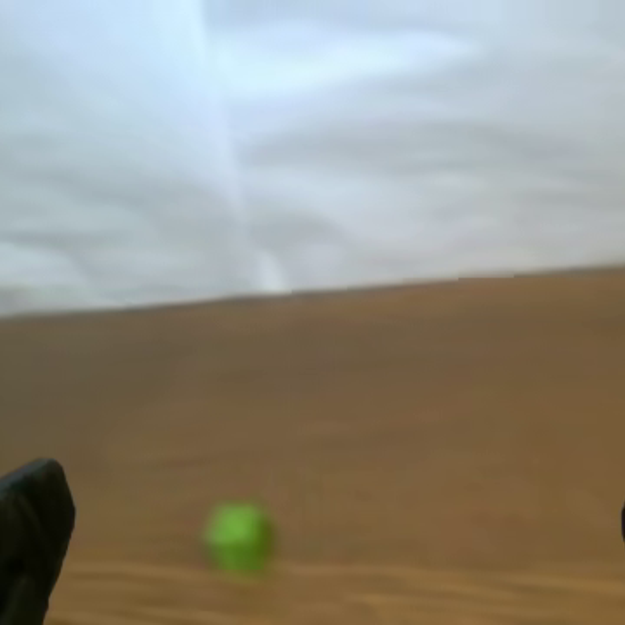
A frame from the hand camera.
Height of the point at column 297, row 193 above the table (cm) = 10.4
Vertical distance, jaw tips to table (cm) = 19.1
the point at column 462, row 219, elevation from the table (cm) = 5.5
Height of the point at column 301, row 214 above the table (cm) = 7.9
